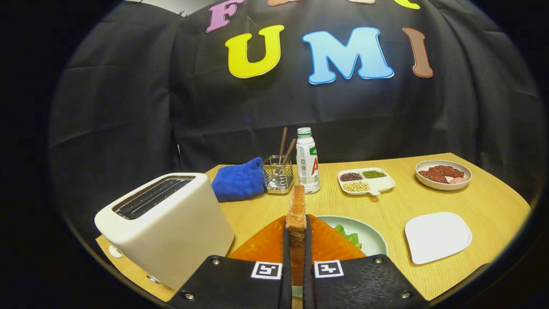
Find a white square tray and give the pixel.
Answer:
(437,236)

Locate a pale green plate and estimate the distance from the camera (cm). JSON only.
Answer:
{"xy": [369, 232], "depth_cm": 24.9}

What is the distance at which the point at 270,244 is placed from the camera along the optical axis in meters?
0.10

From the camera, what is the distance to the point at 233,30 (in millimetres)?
706

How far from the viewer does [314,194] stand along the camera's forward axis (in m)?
0.49

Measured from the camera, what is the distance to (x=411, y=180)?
16.70 inches

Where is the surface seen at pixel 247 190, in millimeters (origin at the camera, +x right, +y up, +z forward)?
(-83, -124, 501)

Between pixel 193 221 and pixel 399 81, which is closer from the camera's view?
pixel 193 221

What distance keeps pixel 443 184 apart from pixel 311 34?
2.823 ft

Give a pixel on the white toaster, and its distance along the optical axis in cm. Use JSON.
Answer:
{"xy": [166, 223], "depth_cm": 15.8}

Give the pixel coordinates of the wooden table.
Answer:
(482, 200)

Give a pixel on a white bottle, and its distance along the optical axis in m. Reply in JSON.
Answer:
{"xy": [306, 161], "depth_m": 0.472}

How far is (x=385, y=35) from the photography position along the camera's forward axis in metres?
0.47

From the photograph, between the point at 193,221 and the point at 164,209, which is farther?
the point at 193,221

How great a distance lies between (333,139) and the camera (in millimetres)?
711

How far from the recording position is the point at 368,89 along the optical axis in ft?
1.94

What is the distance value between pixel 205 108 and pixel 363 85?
0.81 metres

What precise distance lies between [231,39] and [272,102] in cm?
51.9

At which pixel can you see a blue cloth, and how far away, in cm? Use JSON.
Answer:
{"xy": [239, 178], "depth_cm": 53.2}

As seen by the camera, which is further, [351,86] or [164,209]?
[351,86]

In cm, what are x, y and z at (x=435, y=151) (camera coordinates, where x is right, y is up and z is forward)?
(80.1, 1.1, 57.5)

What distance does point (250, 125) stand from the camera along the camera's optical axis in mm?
822

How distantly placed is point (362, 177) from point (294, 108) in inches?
17.38
